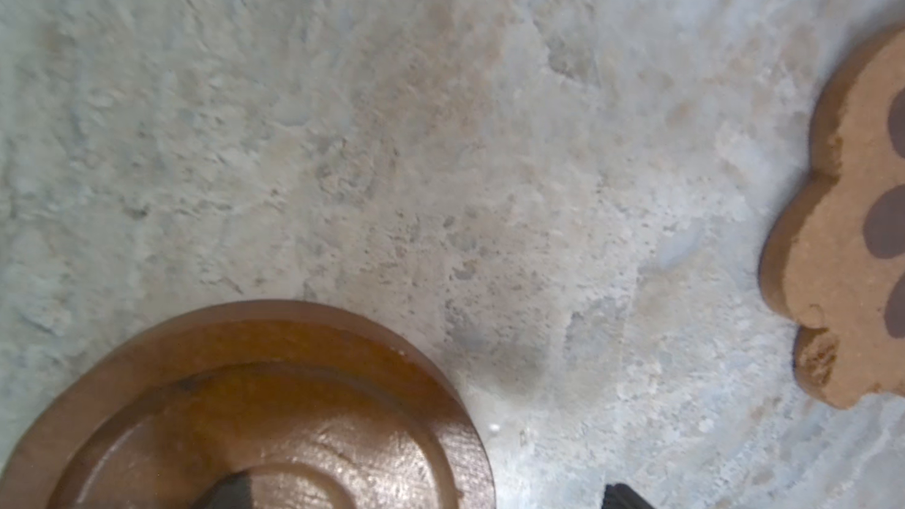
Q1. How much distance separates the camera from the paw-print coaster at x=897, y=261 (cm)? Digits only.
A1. 12.2

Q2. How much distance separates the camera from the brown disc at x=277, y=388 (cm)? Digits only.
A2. 9.1

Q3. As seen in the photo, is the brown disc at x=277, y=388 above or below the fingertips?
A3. above

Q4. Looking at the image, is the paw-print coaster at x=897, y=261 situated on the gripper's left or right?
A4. right

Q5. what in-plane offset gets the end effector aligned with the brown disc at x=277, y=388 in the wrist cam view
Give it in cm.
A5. left 3.4 and up 2.3

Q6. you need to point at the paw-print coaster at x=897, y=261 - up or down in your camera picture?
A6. up

